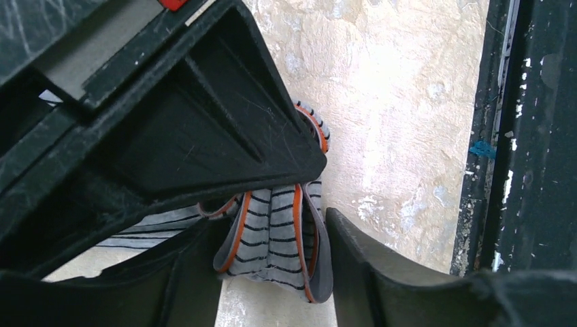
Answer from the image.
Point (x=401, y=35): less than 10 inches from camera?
yes
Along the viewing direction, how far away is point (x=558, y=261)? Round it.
6 inches
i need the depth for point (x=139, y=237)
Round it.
6 inches
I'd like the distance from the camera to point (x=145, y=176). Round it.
3 inches
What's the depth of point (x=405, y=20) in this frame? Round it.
6 inches
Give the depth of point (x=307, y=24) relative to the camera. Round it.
6 inches
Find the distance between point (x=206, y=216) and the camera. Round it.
5 inches
